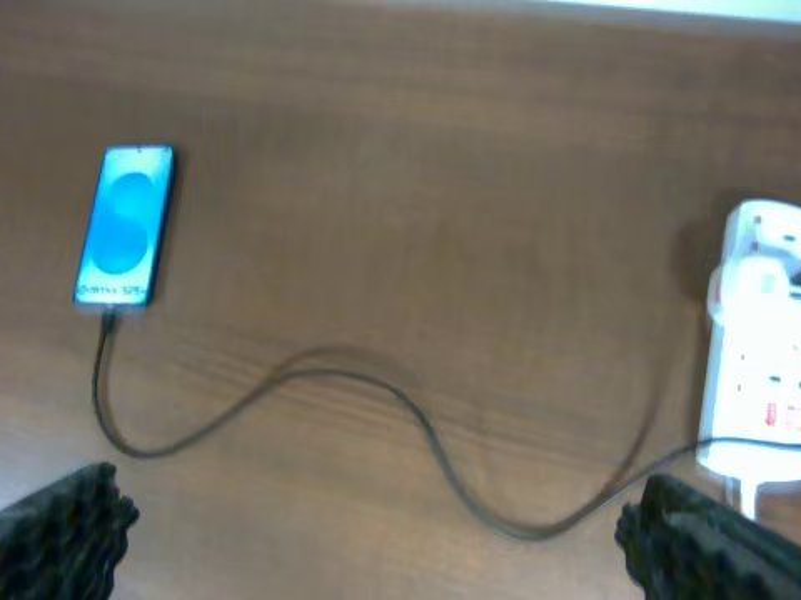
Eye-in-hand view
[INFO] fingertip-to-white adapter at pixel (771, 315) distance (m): 0.376
